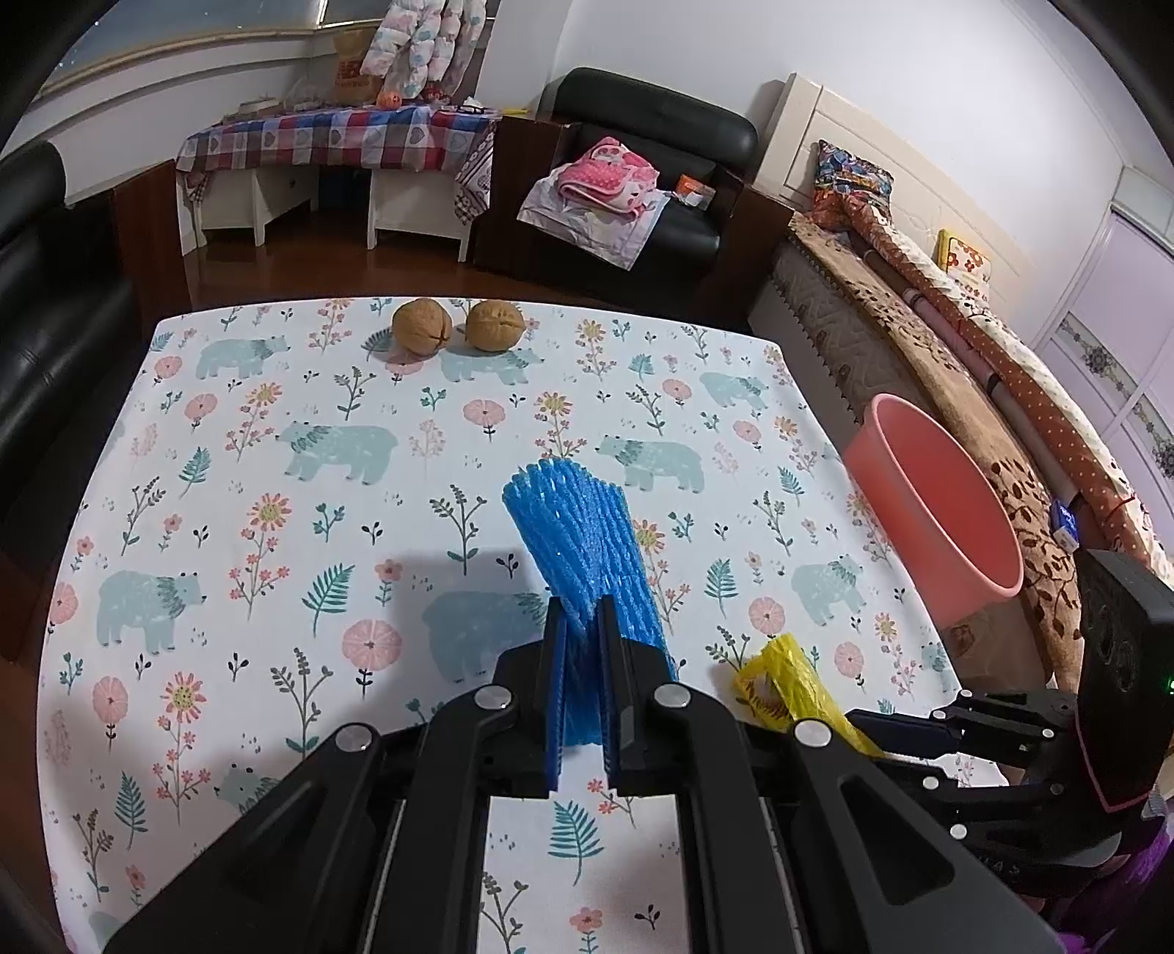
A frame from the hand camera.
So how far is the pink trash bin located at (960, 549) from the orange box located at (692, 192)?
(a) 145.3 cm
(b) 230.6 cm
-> a
